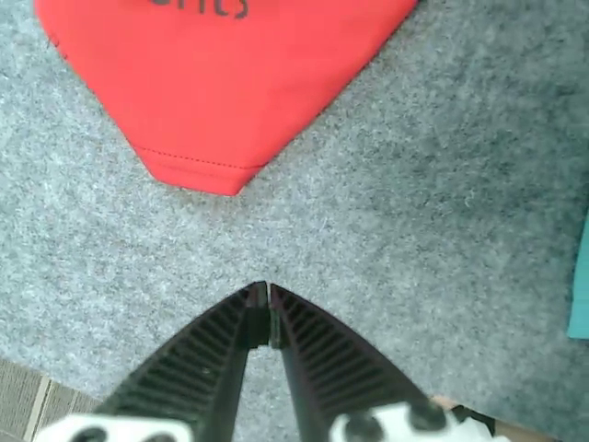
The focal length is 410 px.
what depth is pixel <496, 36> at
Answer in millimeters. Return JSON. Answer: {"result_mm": 177}
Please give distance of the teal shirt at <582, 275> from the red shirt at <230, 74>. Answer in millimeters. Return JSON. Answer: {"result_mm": 181}
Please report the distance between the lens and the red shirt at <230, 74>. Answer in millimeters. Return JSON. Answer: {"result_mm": 179}
